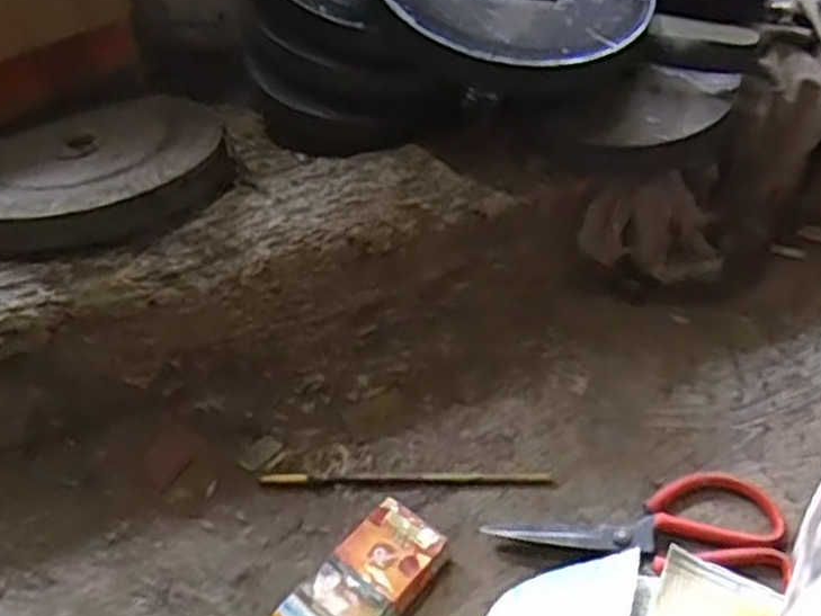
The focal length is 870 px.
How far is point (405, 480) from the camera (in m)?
0.60
